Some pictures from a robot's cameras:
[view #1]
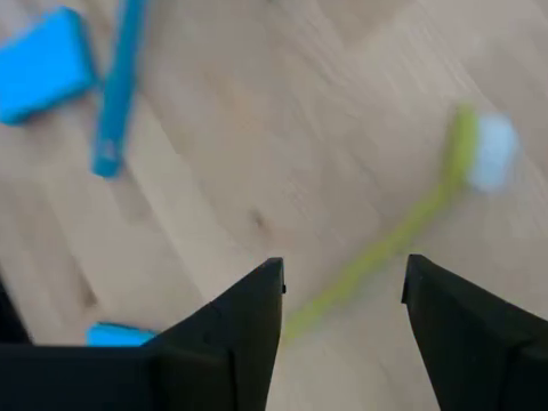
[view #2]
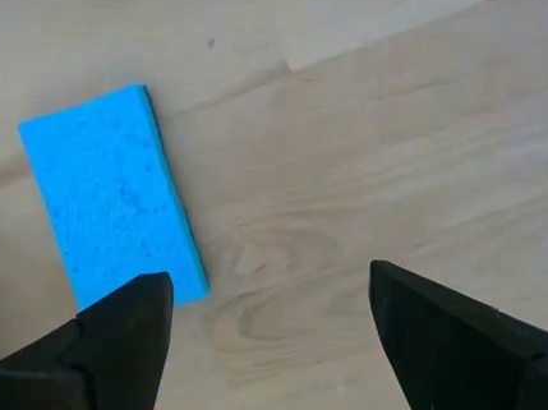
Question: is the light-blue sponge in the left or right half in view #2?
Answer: left

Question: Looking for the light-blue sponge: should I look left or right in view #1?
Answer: left

